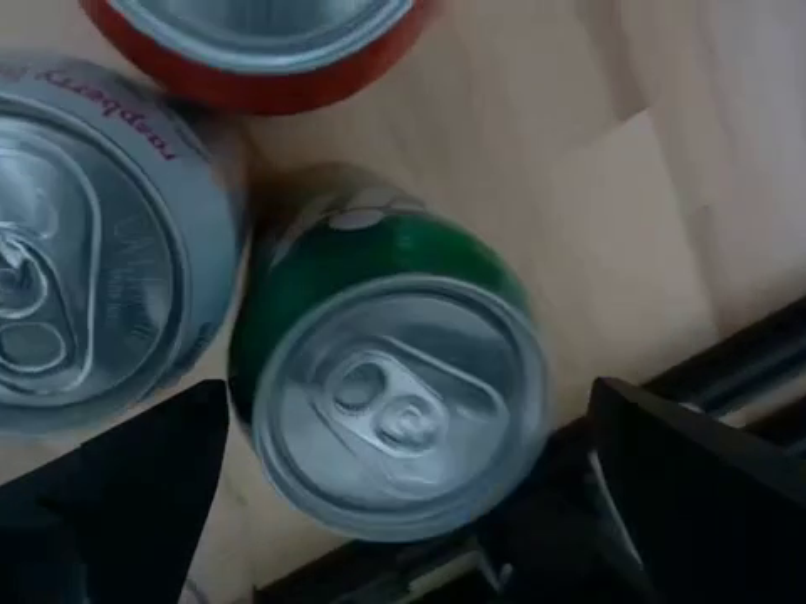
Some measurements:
<question>If the red can at (269, 57) were exchanged with the silver can at (27, 232), would the red can at (269, 57) have to travel leftward in the camera's view?</question>
<answer>yes</answer>
<question>If I put my fingers on the right side of the silver can at (27, 232), from the camera's view, are they between the silver can at (27, 232) and the green can at (388, 371)?</question>
<answer>yes</answer>
<question>In 'the green can at (388, 371) is ___ the camera than the red can at (269, 57)', which phrase, farther from or closer to, would make the sentence right?</question>
<answer>farther from</answer>
